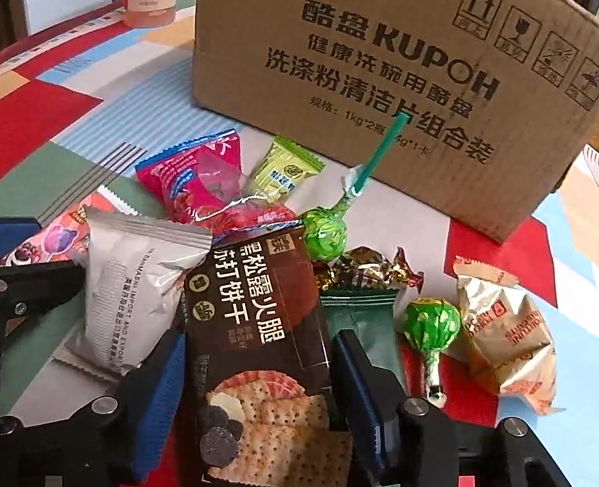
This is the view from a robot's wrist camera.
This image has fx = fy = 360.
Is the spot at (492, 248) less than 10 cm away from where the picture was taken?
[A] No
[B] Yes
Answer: [A]
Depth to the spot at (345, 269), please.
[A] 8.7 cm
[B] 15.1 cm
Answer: [B]
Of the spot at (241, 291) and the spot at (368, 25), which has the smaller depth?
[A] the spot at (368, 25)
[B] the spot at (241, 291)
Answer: [B]
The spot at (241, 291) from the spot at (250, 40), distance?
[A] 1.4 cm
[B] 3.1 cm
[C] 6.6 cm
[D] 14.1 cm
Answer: [D]
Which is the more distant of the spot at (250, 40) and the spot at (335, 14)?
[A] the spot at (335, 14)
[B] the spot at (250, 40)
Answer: [B]
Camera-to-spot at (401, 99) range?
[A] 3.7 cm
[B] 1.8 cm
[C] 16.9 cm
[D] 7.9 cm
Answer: [C]
